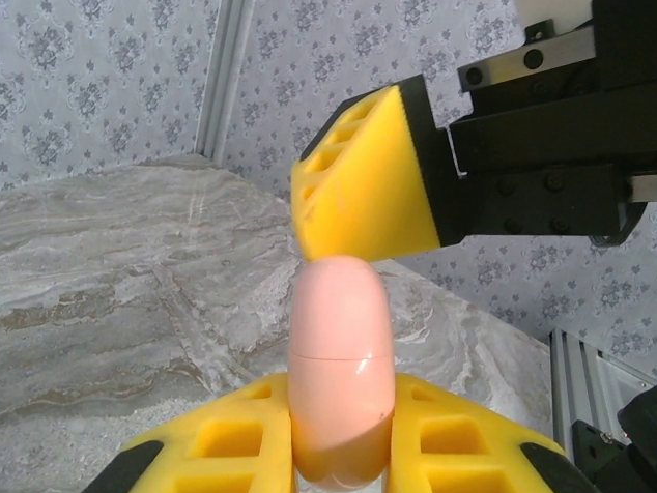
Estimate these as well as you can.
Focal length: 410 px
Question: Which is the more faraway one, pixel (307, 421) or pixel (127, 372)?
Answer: Pixel (127, 372)

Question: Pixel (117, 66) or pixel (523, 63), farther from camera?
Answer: Pixel (117, 66)

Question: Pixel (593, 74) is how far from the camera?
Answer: 121 millimeters

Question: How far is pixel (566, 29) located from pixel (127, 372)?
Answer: 378 millimeters

